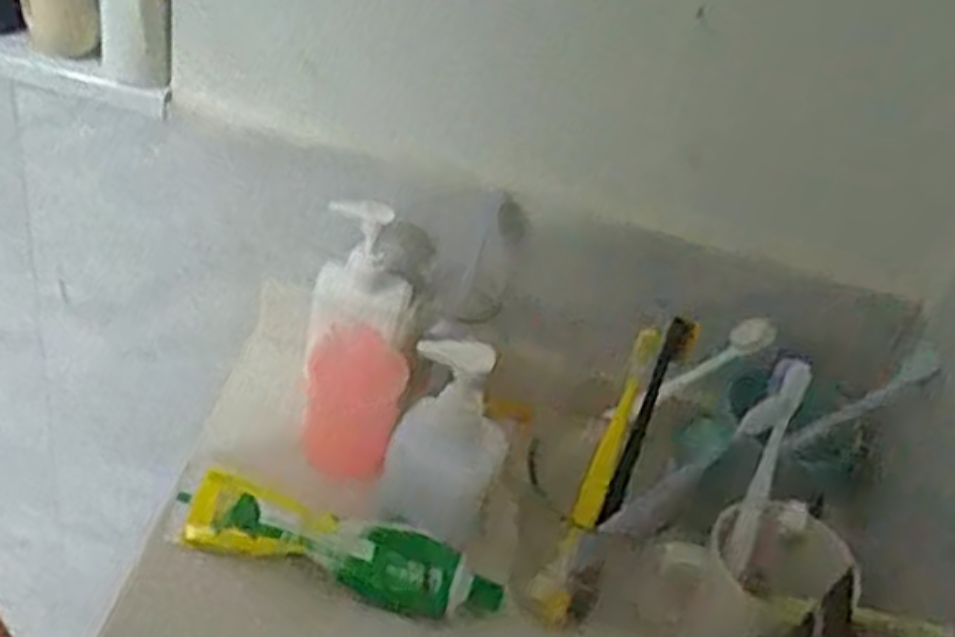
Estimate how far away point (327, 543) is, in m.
0.621
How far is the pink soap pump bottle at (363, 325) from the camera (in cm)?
69.9
